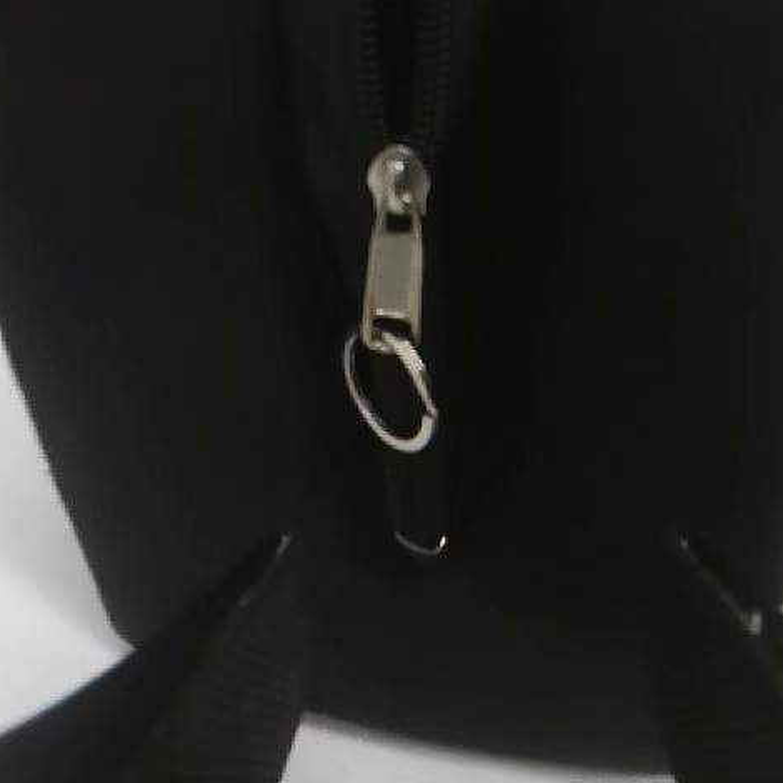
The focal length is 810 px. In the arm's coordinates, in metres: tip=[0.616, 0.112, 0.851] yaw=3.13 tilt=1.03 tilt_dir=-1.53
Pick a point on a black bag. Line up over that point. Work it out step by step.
Black bag: pixel (630, 299)
Where the gripper would land: (507, 744)
Offset right in the image ≈ 0.025 m
Offset up in the image ≈ 0.039 m
Image right, in the arm's axes = (cos(yaw), sin(yaw)) = (cos(3.13), sin(3.13)) = (-1.000, 0.012)
Image up, in the arm's axes = (-sin(yaw), cos(yaw)) = (-0.012, -1.000)
Move = offset right × image right + offset up × image up = 0.025 × (-1.000, 0.012) + 0.039 × (-0.012, -1.000) = (-0.025, -0.039) m
Goal = tip + move = (0.616, 0.112) + (-0.025, -0.039) = (0.591, 0.073) m
Length of the move = √((-0.025)² + (-0.039)²) = 0.046 m
Lined up before moving (within 0.02 m)? 0.046 ≥ 0.02, so no
